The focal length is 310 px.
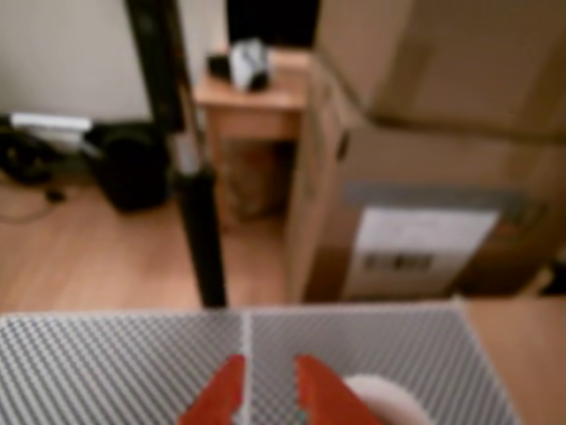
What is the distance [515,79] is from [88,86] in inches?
50.83

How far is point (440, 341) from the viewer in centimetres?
36.1

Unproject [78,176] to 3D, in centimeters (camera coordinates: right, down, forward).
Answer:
(-77.7, -15.4, 117.8)

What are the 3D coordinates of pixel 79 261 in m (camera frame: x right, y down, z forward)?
(-0.592, 0.131, 0.902)

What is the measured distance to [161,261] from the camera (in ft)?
3.061

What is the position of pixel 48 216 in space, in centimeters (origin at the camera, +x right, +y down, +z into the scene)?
(-77.6, -0.1, 102.2)

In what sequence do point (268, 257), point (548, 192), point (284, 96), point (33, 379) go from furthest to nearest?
point (268, 257), point (284, 96), point (548, 192), point (33, 379)

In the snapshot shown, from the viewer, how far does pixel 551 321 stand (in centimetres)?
39.8

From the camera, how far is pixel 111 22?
3.288 feet

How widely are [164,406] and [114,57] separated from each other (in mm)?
1173

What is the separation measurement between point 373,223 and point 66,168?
1267 mm

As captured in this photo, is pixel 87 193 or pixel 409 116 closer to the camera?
pixel 409 116

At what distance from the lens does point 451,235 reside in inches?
19.27

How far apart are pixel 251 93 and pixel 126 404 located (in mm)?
678

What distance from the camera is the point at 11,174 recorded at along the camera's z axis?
1.146 meters

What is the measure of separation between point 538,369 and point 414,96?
34.6 cm

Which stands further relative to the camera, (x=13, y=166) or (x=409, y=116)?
(x=13, y=166)

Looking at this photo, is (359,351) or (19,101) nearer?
(359,351)

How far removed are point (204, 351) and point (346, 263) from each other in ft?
0.896

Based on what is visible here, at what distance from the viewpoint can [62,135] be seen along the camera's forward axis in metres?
1.167

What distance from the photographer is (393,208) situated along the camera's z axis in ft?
1.441

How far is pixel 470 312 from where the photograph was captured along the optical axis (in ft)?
1.295

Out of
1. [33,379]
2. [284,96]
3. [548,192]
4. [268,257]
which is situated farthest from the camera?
[268,257]
